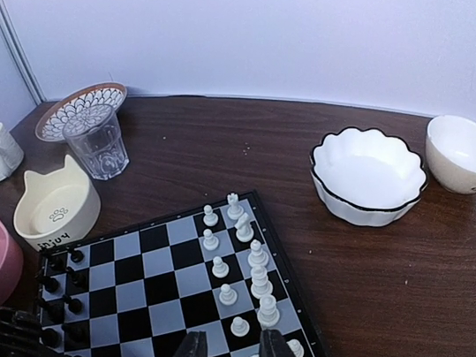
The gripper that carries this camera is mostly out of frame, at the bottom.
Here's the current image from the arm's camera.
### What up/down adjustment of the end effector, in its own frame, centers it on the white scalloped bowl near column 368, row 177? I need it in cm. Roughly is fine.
Down by 4 centimetres

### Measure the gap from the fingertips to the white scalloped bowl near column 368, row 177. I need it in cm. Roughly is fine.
32 centimetres

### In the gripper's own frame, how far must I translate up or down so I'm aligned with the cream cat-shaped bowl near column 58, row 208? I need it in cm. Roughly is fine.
Down by 10 centimetres

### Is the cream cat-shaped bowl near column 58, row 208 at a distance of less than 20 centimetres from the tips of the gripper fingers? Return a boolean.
False

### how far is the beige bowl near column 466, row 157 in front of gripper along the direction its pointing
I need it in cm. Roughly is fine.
25 centimetres

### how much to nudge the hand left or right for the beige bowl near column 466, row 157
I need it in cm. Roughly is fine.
Right by 32 centimetres

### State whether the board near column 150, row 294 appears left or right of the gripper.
Left

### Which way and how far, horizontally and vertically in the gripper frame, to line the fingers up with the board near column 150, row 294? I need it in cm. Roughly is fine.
Left by 8 centimetres; down by 12 centimetres

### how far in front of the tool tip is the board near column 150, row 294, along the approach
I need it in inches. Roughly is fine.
6 inches

